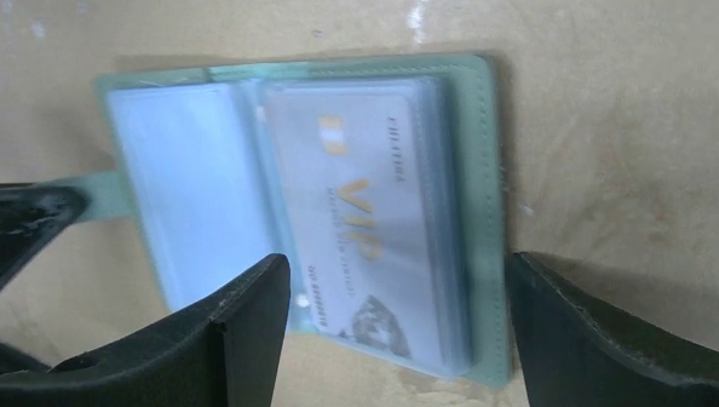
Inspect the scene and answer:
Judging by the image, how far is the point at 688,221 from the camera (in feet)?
0.388

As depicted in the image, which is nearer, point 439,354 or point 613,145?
point 613,145

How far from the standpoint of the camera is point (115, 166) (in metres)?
0.247

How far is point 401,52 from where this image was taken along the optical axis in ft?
0.476

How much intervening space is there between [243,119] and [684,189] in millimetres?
131

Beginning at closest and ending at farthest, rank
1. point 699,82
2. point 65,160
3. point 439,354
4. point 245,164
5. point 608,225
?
point 699,82 < point 608,225 < point 439,354 < point 245,164 < point 65,160

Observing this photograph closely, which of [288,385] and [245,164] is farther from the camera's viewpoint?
[288,385]

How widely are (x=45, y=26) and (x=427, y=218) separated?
0.196 m

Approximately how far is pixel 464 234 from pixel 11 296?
36.8 cm

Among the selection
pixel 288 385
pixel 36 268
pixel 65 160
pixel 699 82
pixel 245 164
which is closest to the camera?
pixel 699 82

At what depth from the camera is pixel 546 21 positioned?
0.395 ft

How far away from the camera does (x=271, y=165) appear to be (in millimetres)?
179

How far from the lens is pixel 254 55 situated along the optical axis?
0.575 ft

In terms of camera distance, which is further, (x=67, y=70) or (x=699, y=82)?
(x=67, y=70)

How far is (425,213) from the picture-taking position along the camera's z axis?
142mm

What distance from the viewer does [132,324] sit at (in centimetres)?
30.0

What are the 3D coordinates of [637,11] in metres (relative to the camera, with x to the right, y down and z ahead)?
(0.060, -0.042, 0.109)

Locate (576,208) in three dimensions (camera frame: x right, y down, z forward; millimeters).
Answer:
(57, 1, 133)

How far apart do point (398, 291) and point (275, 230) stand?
54mm

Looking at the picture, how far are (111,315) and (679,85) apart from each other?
305mm

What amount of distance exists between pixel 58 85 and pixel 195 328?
0.203 meters

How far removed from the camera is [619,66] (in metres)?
0.115

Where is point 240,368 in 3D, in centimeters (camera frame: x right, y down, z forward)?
(-2.3, 3.3, 10.6)
